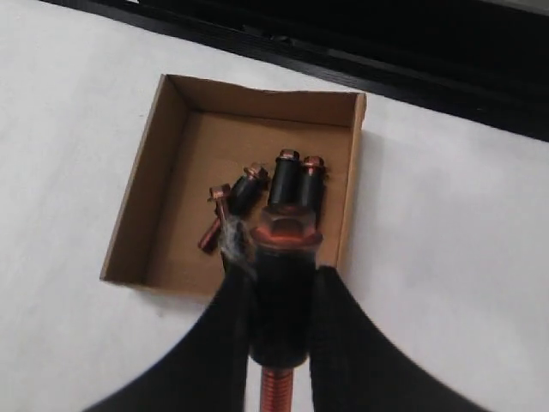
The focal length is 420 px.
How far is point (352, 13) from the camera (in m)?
0.312
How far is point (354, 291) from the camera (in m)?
0.291
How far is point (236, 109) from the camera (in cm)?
33.9
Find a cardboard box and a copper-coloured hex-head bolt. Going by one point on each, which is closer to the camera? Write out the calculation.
Cardboard box: pixel (208, 128), depth ~ 34.6 cm
Copper-coloured hex-head bolt: pixel (286, 227), depth ~ 10.9 cm
Compare the depths: 10.9 < 34.6
Answer: copper-coloured hex-head bolt
